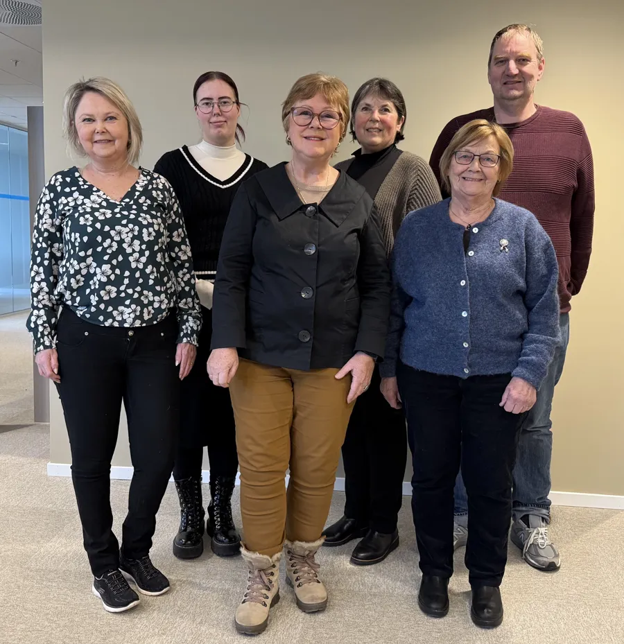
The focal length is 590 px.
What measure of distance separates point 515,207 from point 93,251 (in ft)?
4.18

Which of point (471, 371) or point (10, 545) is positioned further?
point (10, 545)

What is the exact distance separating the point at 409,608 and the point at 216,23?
2.59 metres

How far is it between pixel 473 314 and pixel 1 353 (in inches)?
219

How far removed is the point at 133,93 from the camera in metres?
2.81

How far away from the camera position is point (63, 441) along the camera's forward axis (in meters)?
3.01

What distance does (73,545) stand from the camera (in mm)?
2312

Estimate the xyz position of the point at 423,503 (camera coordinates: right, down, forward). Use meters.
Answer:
(0.36, 0.59, 1.90)

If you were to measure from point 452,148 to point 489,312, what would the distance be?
0.51 m

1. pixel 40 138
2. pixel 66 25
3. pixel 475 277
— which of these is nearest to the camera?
pixel 475 277

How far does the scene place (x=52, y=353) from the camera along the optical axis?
5.75ft

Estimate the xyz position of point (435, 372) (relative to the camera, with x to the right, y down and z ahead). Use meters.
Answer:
(0.38, 0.15, 1.79)

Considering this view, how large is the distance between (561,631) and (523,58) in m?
1.91

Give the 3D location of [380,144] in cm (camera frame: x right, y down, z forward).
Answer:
(24, -63, 207)

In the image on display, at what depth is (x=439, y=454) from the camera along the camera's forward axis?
6.04ft

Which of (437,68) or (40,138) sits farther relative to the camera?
(40,138)

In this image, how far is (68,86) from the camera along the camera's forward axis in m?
2.81

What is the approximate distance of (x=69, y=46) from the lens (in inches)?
109

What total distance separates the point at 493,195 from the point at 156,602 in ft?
5.65

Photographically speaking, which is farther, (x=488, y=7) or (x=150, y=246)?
(x=488, y=7)

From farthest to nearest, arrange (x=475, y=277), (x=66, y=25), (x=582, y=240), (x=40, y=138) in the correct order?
(x=40, y=138) > (x=66, y=25) > (x=582, y=240) > (x=475, y=277)

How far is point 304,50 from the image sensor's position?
271 centimetres

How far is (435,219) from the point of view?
1806 mm
